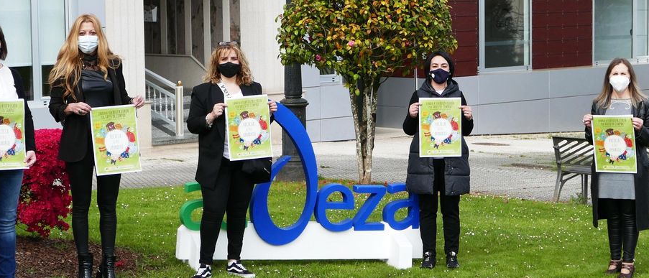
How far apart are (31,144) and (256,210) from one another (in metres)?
1.87

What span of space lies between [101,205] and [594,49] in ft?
59.0

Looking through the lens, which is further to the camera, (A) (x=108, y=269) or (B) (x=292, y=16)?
(B) (x=292, y=16)

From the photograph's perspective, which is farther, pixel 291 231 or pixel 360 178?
pixel 360 178

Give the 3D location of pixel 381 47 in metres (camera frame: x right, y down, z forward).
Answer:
(0.62, -1.00, 12.08)

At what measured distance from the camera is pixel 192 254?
8337 mm

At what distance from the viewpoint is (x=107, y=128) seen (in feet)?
24.4

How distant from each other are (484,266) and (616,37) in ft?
55.6

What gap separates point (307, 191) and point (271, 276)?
0.84 meters

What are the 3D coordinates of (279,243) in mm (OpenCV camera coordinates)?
(-341, 800, 8582)

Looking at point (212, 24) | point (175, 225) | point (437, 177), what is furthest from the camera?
point (212, 24)

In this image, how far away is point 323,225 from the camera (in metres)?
8.73

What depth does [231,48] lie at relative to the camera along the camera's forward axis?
7.90m

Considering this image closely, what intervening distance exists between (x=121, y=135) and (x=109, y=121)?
0.40 ft

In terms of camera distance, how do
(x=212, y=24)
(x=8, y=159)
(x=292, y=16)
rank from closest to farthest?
(x=8, y=159) < (x=292, y=16) < (x=212, y=24)

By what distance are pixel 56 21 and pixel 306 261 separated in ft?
31.3

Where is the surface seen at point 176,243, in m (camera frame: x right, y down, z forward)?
(-1.18, 0.83, 8.91)

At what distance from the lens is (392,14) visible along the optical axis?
12.0 m

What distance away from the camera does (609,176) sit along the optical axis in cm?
809

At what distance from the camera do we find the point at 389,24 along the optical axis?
11.9 meters

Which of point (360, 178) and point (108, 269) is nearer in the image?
point (108, 269)

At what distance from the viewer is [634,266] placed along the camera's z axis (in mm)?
8387

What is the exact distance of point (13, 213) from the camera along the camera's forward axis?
7325 millimetres
